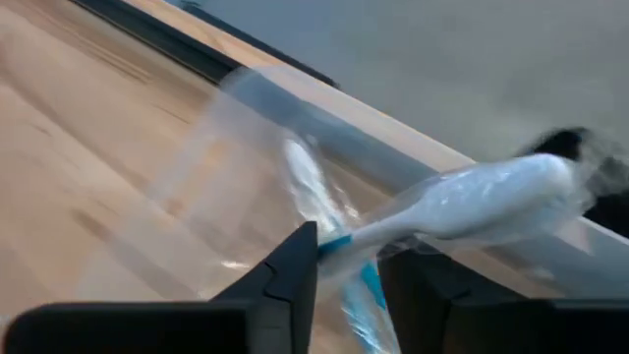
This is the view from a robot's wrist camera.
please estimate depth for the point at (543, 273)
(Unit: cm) 16.7 cm
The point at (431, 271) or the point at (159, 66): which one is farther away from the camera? The point at (159, 66)
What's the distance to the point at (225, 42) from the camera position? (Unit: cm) 24.2 cm
